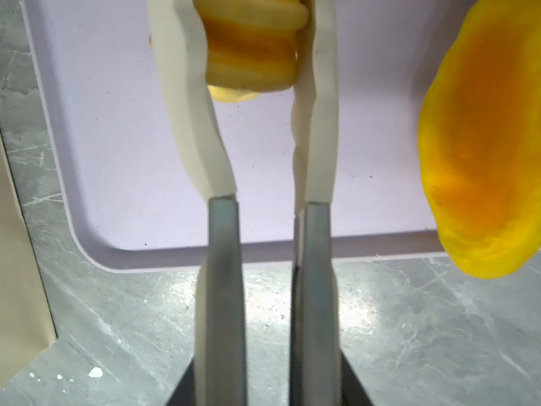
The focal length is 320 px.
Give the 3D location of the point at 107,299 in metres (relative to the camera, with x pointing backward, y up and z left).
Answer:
(-0.249, -0.068, 0.123)

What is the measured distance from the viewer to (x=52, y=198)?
237 millimetres

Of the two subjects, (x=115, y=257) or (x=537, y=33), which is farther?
(x=115, y=257)

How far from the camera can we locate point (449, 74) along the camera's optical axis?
0.151 metres

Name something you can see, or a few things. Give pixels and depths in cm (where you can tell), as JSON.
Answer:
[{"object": "ridged long roll", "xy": [246, 3]}, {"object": "lilac tray", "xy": [106, 88], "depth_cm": 20.6}, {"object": "smooth yellow bun", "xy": [501, 122], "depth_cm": 13.5}]

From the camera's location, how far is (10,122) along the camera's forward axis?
0.228m

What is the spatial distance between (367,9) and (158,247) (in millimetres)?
193

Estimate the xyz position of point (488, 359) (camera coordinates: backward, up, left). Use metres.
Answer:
(-0.208, -0.090, -0.135)

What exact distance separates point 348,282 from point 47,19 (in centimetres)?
25.6

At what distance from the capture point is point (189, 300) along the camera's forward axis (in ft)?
0.774

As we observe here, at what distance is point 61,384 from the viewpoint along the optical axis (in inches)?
10.88

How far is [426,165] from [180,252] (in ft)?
0.528

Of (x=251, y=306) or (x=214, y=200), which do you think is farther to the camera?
(x=251, y=306)

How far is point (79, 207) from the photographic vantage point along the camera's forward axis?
226 mm

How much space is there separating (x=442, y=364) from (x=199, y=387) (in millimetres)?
203

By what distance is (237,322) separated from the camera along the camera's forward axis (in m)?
0.068

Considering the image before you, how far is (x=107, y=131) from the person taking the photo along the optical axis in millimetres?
213

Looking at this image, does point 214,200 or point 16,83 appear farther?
point 16,83
